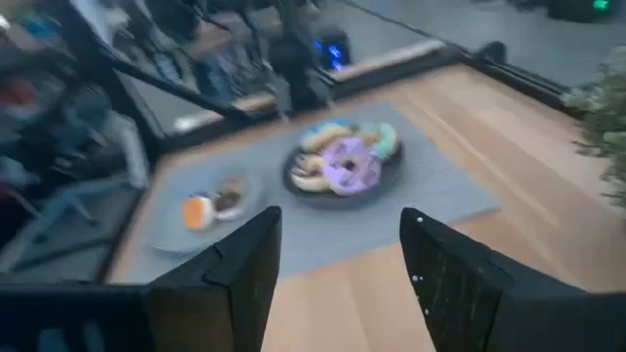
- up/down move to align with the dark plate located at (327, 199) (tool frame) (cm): 14 down
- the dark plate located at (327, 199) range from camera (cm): 45
